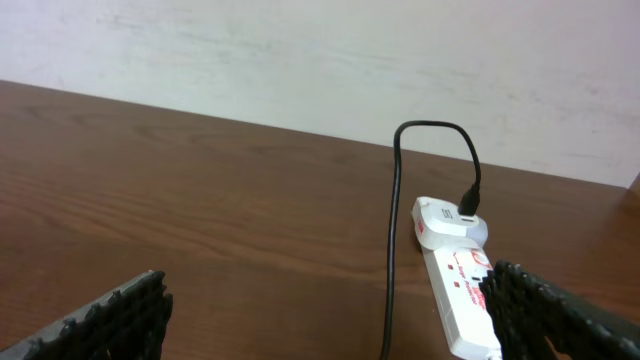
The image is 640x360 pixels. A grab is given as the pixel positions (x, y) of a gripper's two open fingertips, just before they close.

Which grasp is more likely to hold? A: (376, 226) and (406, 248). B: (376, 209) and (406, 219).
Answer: B

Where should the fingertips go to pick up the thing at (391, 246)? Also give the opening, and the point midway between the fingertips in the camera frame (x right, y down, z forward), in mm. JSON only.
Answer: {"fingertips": [[377, 222], [403, 221]], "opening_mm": 36, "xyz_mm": [92, 54, 405]}

